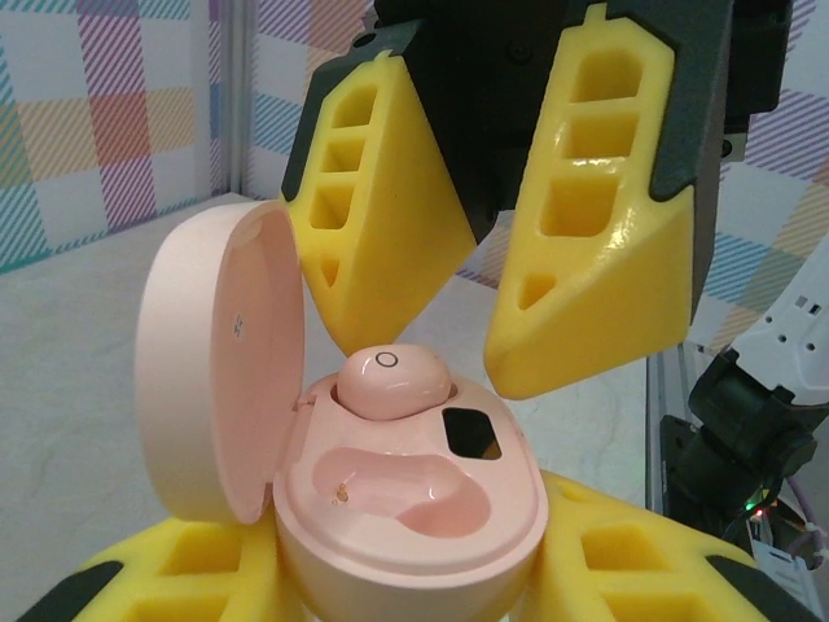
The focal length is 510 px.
Operator: Of left or right, which half of the picture contains the lid seen at (220, 344)? Format: JSON
Robot: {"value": "left"}
Operator: If the image's left-right axis were kept as is, which side of the seated pink earbud seen at (386, 382) would the lid seen at (220, 344) be on: left or right? Format: JSON
Robot: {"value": "left"}
